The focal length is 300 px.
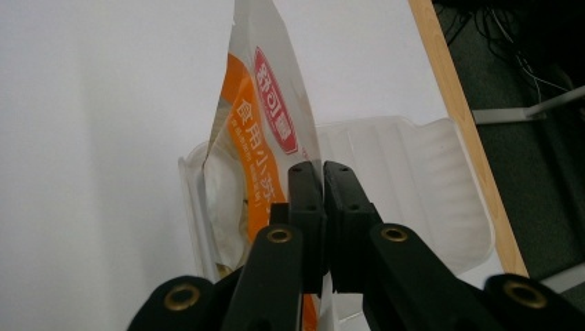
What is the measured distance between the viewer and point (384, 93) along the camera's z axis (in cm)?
37.2

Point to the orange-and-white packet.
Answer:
[266,138]

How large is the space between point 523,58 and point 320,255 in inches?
83.69

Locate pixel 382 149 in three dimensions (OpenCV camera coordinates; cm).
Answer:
(10.3, -1.8, 34.0)

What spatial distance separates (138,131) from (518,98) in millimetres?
1895

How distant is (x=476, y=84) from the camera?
1.497m

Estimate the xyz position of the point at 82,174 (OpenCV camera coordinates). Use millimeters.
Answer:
(-175, 8, 248)

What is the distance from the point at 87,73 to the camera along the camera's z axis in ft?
0.877

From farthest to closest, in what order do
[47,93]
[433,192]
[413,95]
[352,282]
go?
[413,95], [433,192], [47,93], [352,282]

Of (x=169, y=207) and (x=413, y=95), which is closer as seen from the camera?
(x=169, y=207)

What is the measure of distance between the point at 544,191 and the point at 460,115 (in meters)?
1.453

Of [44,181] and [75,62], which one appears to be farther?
[75,62]

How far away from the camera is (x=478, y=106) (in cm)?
146.1

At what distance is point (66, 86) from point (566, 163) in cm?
211.0

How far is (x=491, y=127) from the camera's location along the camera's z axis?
1456mm

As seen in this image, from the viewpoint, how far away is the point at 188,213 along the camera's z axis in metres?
0.267

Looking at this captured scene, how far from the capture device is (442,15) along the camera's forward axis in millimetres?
1538

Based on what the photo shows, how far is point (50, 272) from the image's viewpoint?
0.741 feet
